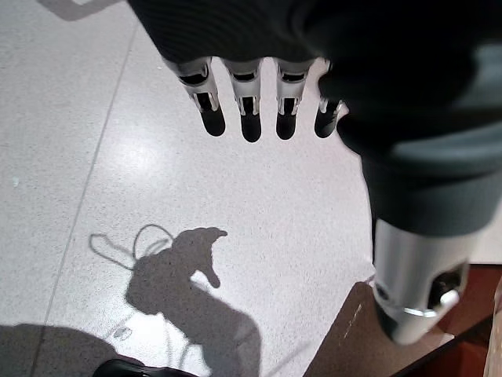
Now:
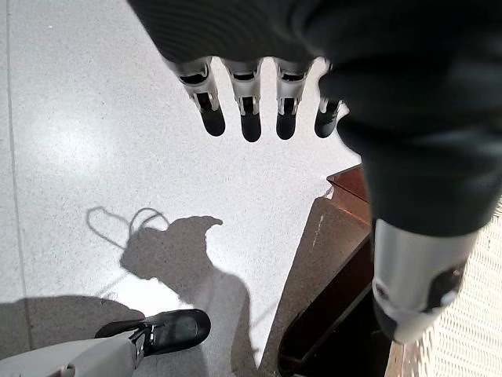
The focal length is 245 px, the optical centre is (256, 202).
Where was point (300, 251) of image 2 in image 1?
[328, 341]
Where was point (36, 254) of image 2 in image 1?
[75, 266]
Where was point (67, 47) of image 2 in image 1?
[168, 88]
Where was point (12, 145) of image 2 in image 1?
[94, 159]
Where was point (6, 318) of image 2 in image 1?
[24, 323]
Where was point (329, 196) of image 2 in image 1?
[371, 285]
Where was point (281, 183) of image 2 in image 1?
[323, 257]
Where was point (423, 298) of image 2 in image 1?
on the gripper
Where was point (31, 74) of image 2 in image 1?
[132, 103]
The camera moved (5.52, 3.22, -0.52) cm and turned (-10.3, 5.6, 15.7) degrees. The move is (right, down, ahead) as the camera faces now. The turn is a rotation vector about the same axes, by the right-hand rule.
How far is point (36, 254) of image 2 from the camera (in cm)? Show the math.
Match in image 1: (75, 266)
Lens distortion: small
With the camera's turn undone = (75, 266) rotated by (10.3, -5.6, -15.7) degrees = (65, 275)
Shift in x = 65 - 36 = 29 px
Pixels from centre = 65 - 256 = -191 px
Depth = (focal length * move right - pixels from centre * move ahead) / shift = (245 * 5.52 - (-191) * (-0.52)) / 29 = (1352.4 - 99.32) / 29 = 1253.08 / 29 = 43.2 cm
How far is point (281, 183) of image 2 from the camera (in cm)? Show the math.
Match in image 1: (323, 257)
Lens distortion: small
With the camera's turn undone = (323, 257) rotated by (10.3, -5.6, -15.7) degrees = (303, 196)
Shift in x = 303 - 281 = 22 px
Pixels from centre = 303 - 256 = 47 px
Depth = (focal length * move right - pixels from centre * move ahead) / shift = (245 * 5.52 - 47 * (-0.52)) / 22 = (1352.4 - (-24.44)) / 22 = 1376.84 / 22 = 62.6 cm
